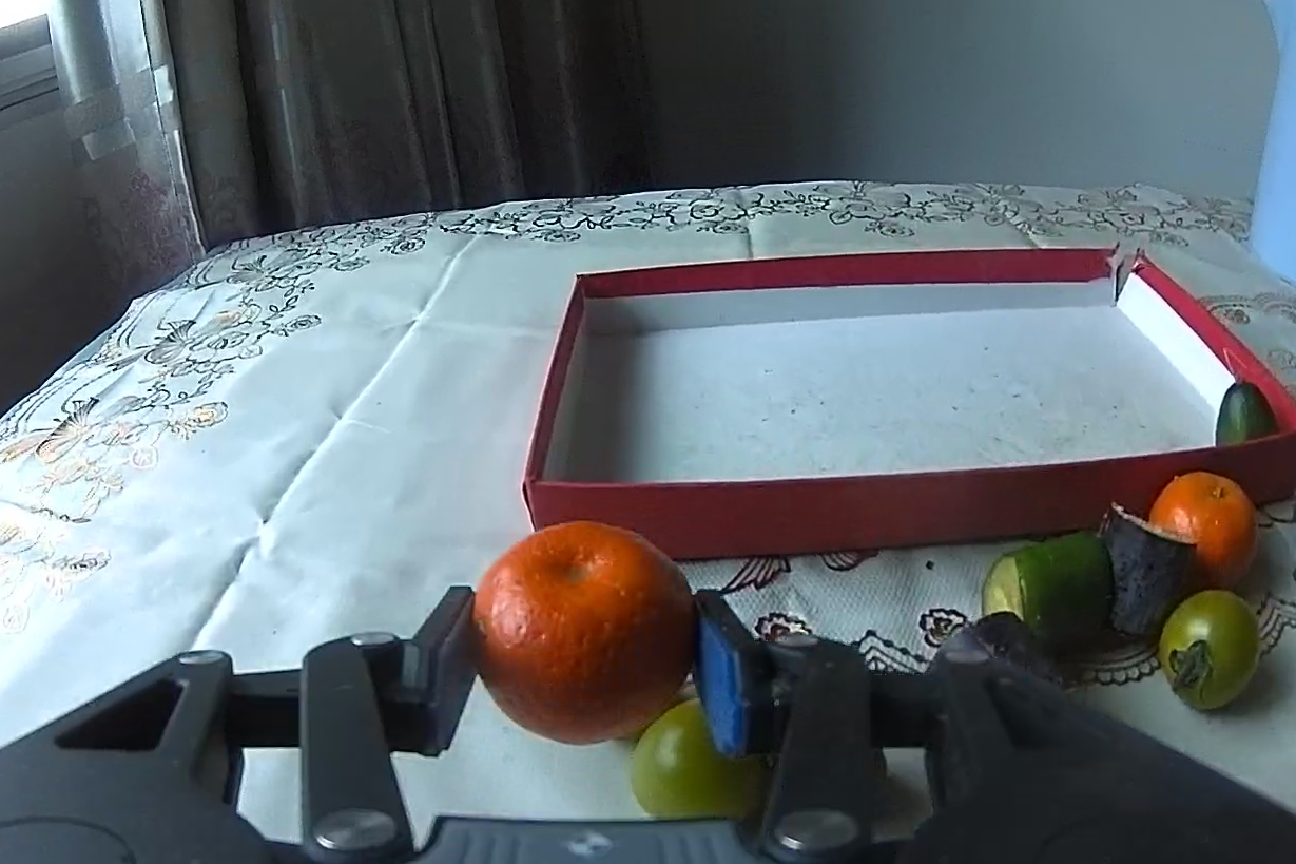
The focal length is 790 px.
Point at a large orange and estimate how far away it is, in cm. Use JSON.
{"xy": [584, 615], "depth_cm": 12.5}
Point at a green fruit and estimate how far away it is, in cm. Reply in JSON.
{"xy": [677, 772], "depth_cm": 16.4}
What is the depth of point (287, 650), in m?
0.24
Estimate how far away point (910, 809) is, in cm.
16.1
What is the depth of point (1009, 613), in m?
0.18
